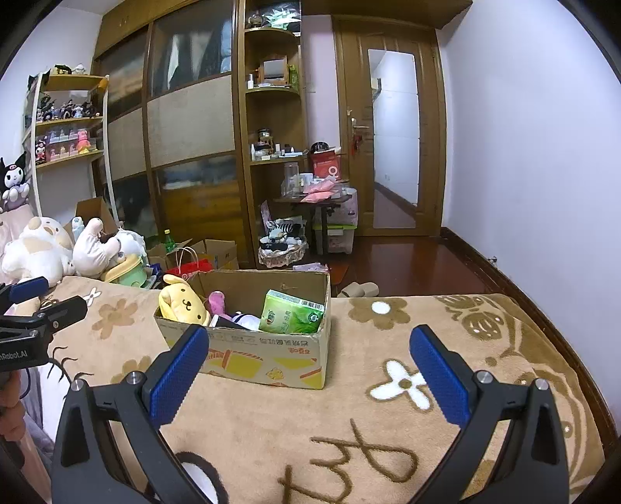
The cardboard box near (x=271, y=356) sits 27.3 cm from the camera.
The direct distance between the yellow plush dog near (x=182, y=304) and the spot at pixel (x=397, y=215) works out to 197.5 cm.
The depth of the green tissue pack near (x=291, y=316) is 28.5 cm.
The yellow plush dog near (x=182, y=304) sits 29.7 cm from the camera.
From the viewpoint of this photo, the pink soft toy near (x=217, y=301) is 37.7 cm away.
Between the spot at pixel (x=397, y=215) and the spot at pixel (x=432, y=414), the one closer to the camera is the spot at pixel (x=432, y=414).
The actual distance between the pink soft toy near (x=217, y=301) and the cardboard box near (x=271, y=356) is close to 15.7 cm.
The estimated depth of the spot at pixel (x=289, y=205) from the camera is 157.4 cm.
